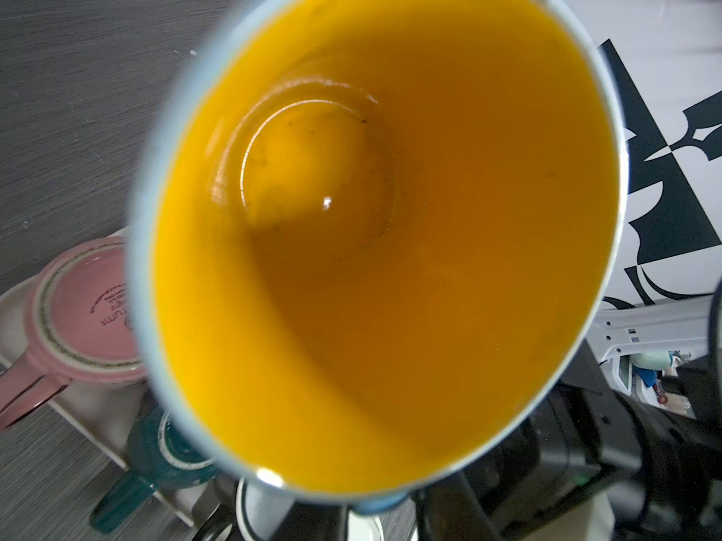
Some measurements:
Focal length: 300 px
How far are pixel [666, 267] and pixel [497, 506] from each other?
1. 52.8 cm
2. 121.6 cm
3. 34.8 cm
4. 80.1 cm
4
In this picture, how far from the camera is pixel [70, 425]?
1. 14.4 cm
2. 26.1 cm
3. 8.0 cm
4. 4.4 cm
2
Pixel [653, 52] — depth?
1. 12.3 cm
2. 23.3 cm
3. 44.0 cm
3
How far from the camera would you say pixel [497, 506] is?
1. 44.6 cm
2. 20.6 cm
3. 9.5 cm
3
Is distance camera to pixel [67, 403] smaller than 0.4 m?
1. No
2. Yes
2
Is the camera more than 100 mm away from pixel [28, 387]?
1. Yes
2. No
1
